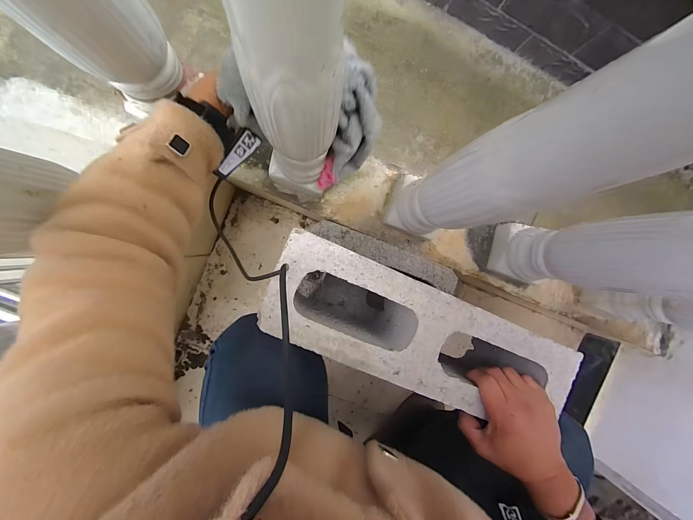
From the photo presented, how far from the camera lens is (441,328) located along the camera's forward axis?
0.361 m

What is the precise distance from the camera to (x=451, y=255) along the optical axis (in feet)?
1.963

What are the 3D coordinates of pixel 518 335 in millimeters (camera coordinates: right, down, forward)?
(208, 91, 373)

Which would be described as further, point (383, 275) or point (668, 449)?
point (668, 449)

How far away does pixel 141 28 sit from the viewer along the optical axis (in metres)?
0.308

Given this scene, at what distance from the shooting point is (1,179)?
0.248 meters

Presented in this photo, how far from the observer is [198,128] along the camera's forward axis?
327 mm

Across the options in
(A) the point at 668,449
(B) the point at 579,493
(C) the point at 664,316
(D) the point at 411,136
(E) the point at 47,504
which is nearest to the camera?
(E) the point at 47,504

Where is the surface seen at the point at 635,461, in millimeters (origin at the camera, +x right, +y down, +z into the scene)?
(575, 400, 614)

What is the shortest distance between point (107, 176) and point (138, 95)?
0.560ft

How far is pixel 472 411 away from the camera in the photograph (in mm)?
370

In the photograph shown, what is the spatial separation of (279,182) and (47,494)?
1.492 ft

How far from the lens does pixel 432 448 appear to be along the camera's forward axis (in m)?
0.541

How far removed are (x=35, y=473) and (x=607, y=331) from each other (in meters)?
0.848

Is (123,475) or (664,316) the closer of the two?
(123,475)

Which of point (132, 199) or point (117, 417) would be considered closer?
point (117, 417)

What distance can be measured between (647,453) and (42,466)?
907mm

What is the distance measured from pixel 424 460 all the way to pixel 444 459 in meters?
0.036

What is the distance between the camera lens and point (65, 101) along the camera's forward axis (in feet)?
6.761

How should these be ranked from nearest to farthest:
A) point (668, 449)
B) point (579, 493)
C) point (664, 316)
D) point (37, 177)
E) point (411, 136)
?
point (37, 177)
point (579, 493)
point (664, 316)
point (668, 449)
point (411, 136)

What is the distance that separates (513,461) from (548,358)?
0.410 feet

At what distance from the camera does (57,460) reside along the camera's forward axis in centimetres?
14.8

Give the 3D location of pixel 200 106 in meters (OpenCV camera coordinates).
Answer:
(-0.157, -0.165, 0.332)
